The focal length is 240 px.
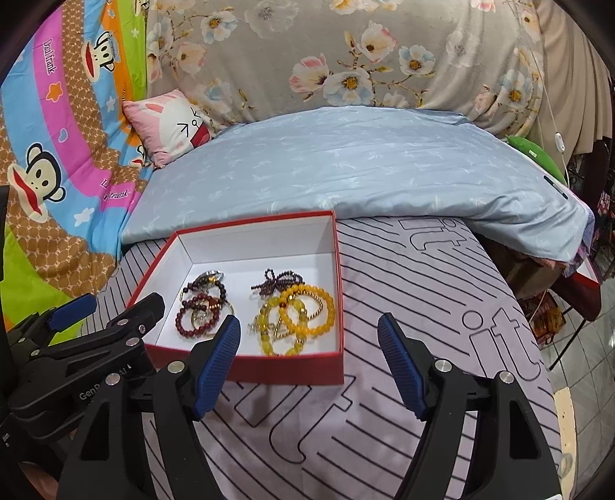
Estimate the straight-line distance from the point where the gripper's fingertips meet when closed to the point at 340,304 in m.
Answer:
0.053

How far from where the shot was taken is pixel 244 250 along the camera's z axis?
324 millimetres

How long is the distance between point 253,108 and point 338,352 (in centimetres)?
111.8

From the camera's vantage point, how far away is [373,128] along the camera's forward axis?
720 mm

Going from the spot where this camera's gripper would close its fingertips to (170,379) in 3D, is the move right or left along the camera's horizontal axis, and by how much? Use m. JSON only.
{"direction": "left", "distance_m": 0.048}

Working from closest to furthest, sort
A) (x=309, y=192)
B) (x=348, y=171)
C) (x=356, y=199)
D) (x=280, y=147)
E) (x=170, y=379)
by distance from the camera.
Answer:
(x=170, y=379), (x=356, y=199), (x=309, y=192), (x=348, y=171), (x=280, y=147)

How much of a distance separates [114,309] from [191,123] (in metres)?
0.876

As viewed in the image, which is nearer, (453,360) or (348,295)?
(453,360)

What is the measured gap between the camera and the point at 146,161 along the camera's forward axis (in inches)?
27.25

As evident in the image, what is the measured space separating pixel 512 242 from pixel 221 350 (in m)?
0.484

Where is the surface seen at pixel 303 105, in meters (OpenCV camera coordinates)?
(-0.023, -0.695, 0.925)

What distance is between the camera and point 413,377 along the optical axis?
70 millimetres

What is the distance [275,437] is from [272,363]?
77 millimetres

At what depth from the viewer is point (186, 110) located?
794 mm

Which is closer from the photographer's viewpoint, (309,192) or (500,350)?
(500,350)

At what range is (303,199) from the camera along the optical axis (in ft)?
1.218

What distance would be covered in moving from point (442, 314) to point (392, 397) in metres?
0.105

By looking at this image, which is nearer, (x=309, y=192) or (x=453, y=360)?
(x=453, y=360)

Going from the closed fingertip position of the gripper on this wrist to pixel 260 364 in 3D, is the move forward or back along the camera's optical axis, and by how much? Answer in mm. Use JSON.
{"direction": "forward", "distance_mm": 31}

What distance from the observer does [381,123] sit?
0.759 m

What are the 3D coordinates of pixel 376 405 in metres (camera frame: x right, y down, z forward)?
(0.057, 0.124, 0.169)

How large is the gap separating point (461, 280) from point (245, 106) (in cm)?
109.9

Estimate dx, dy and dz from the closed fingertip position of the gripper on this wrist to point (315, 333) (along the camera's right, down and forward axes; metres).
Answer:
(0.005, 0.036, 0.095)

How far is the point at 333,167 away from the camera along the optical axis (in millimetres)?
462

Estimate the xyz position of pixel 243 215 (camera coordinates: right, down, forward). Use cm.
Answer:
(-10.5, -6.9, 36.9)

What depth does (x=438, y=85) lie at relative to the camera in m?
0.728

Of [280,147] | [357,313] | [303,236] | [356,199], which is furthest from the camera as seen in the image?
[280,147]
